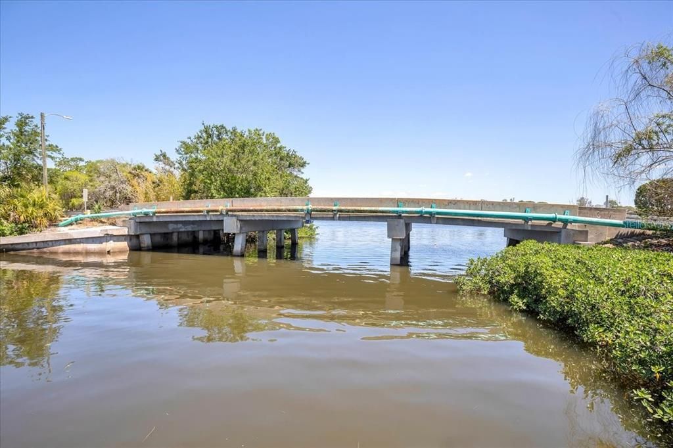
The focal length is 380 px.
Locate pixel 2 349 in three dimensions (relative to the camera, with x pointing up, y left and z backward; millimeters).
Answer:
(-2375, 6326, -7156)

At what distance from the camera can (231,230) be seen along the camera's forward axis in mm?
21812

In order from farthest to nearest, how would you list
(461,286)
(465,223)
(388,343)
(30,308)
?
(465,223), (461,286), (30,308), (388,343)

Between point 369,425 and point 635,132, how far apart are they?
13.3 meters

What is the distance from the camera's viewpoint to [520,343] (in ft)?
25.4

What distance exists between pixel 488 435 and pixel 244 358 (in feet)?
13.6

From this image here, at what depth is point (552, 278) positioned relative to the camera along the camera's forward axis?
339 inches

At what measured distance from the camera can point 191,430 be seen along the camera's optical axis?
14.7 feet

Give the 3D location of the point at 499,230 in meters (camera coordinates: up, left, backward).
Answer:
(-0.99, -23.24, -53.91)

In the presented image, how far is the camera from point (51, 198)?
2564cm

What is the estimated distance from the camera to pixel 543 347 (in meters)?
7.50

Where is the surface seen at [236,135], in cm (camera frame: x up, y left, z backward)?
(766, 868, -3269)

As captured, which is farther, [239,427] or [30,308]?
[30,308]

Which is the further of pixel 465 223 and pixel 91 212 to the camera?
pixel 91 212

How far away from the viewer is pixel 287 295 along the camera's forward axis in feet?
40.5

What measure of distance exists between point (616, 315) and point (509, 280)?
487 centimetres

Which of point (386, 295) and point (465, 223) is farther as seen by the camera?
point (465, 223)

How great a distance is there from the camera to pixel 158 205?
24.3 metres

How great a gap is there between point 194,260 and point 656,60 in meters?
21.5

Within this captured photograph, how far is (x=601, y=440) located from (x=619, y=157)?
11.4 m

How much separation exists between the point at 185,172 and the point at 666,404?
1635 inches

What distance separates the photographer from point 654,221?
42.4 feet

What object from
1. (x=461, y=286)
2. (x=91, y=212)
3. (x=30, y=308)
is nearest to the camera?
(x=30, y=308)
